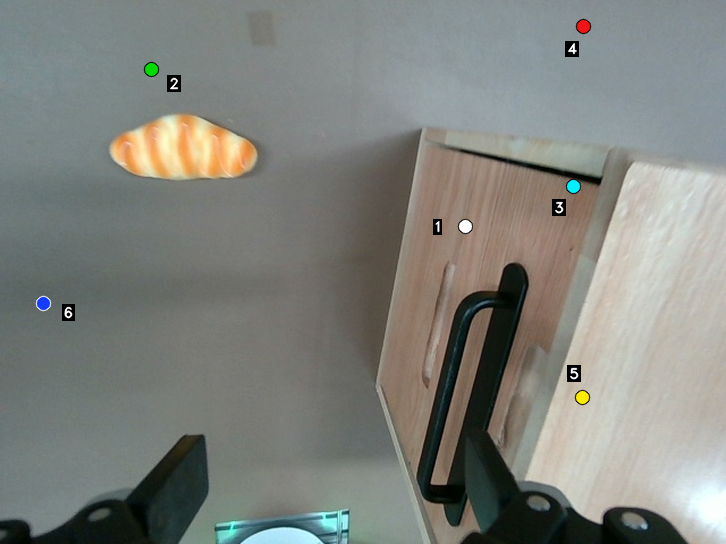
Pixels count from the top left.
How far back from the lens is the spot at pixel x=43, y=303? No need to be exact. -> Approx. 485 millimetres.
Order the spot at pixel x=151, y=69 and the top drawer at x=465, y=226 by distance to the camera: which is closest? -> The top drawer at x=465, y=226.
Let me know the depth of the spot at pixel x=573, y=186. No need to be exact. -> Approx. 228 millimetres.
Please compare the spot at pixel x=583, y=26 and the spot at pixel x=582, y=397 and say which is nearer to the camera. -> The spot at pixel x=582, y=397.
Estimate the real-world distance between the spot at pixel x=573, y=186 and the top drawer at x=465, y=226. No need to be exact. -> Approx. 134 millimetres.
